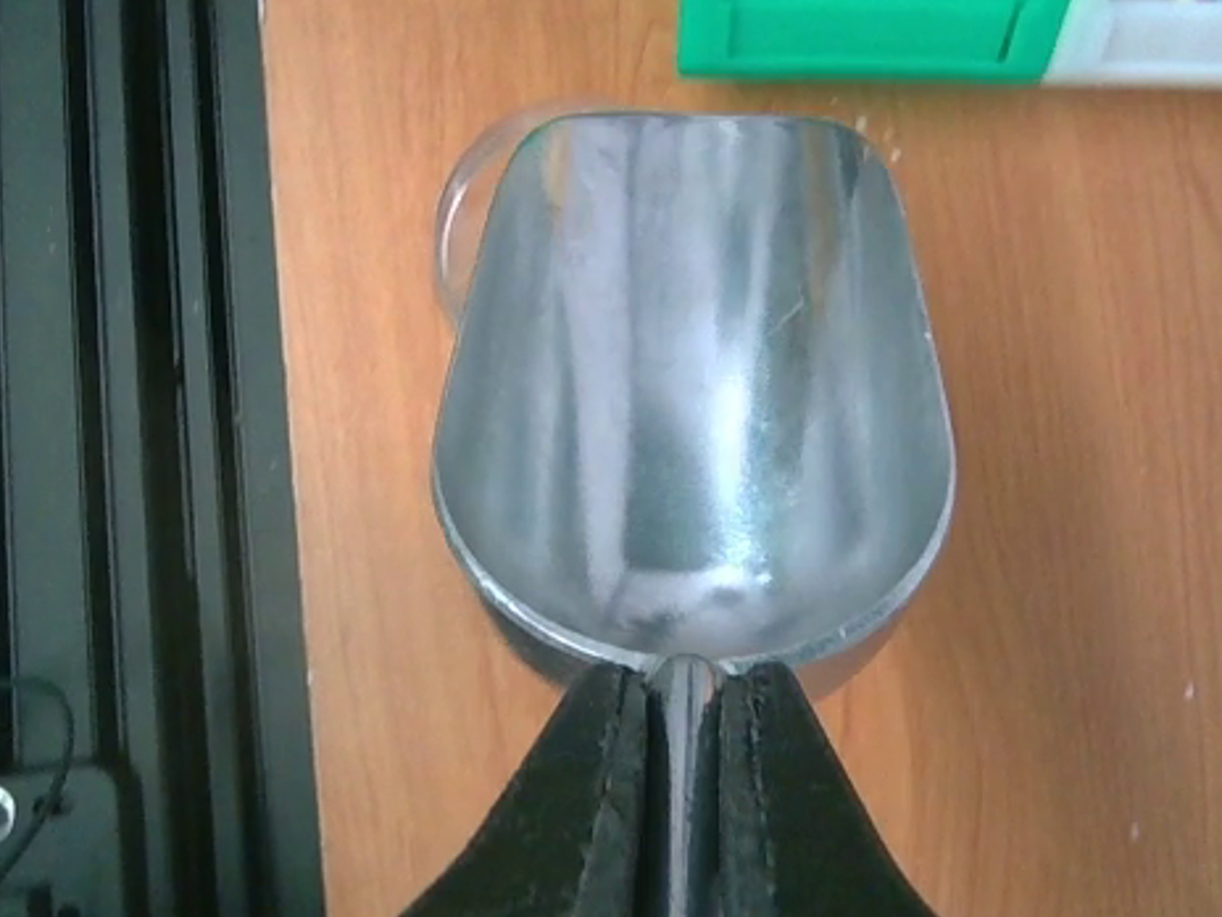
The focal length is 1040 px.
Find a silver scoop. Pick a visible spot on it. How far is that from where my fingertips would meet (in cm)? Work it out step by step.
Where the fingertips would meet: at (689, 722), depth ~ 9.5 cm
Silver scoop: at (696, 462), depth ~ 11.4 cm
Forward = object depth - fingertip depth = 11.4 - 9.5 = 1.9 cm
Right of the fingertips ~ 0.1 cm
Down from the fingertips ~ -2.2 cm
Straight-line distance = sqrt(forward**2 + right**2 + down**2) = sqrt(1.9**2 + 0.1**2 + (-2.2)**2) = 2.9 cm
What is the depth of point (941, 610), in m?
0.33
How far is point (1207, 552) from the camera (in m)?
0.35
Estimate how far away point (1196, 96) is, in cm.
37.2
